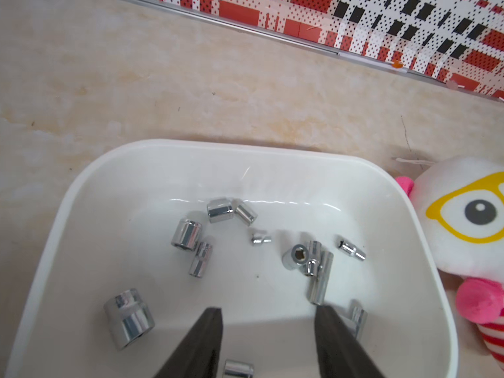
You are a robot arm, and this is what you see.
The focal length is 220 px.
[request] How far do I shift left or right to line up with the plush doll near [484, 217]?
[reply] right by 0.185 metres
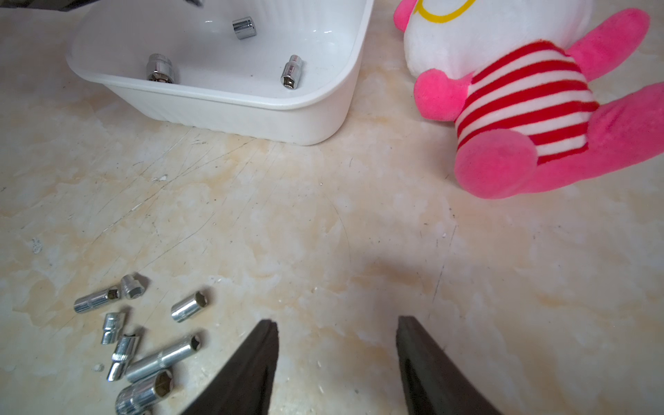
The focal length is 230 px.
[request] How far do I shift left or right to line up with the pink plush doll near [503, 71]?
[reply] right by 0.106 metres
